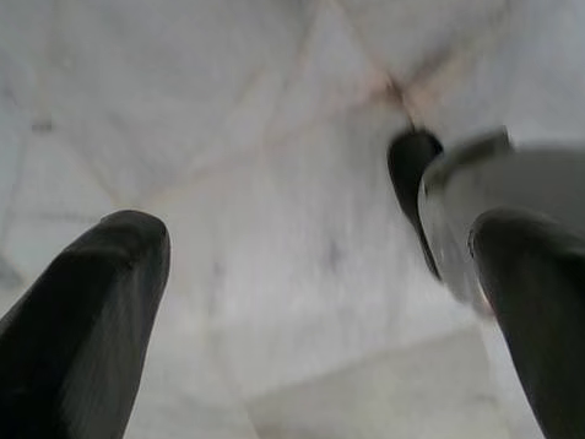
How far into the scene is the spot at pixel (282,74), counting from the camera?

Approx. 588 mm.

Tell me if the floor at (261,93) is nearer to the camera than 1000 mm.

Yes.

In this picture, how far from the camera is the spot at pixel (402,60)?

Approx. 566 mm.

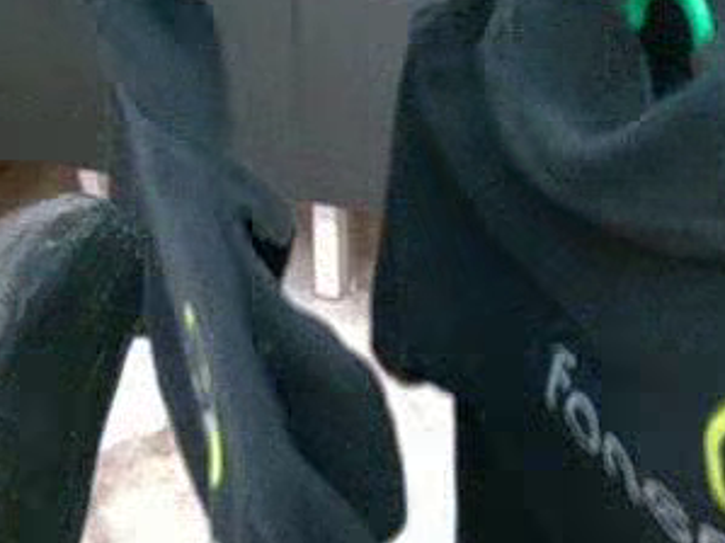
How far into the scene is the spot at pixel (483,122), counting from the camera?

Approx. 321 mm.

Tell me if the spot at pixel (15,330) is nearer to the camera than 150 mm.

Yes.

In this picture, how far from the camera is the spot at pixel (410,61)?

Approx. 340 mm.

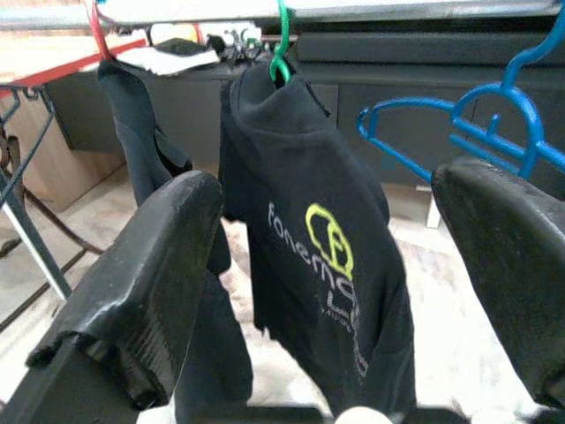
How far into the scene is the printed shirt at (309,230), counting from the camera?

Approx. 329 mm.

Tell me if the spot at pixel (162,225) is nearer to the camera than 30 mm.

No.

In this picture, how far from the camera is the spot at pixel (286,249)?

Approx. 407 mm.

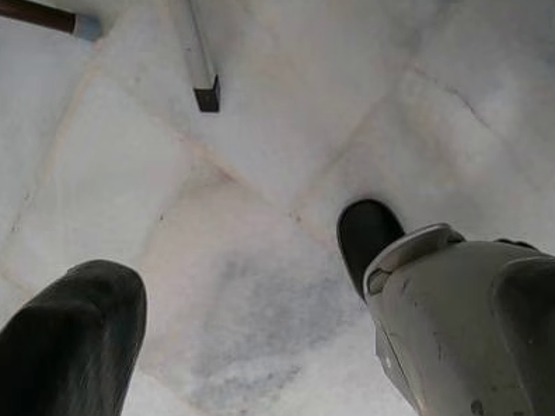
How far into the scene is the white marble floor at (295,101), counting from the camera?

Approx. 607 mm.

Tell me if the spot at pixel (262,364) is nearer to the camera than 1000 mm.

Yes.

In this picture, how far from the camera is the spot at pixel (154,359)?

Approx. 647 mm.

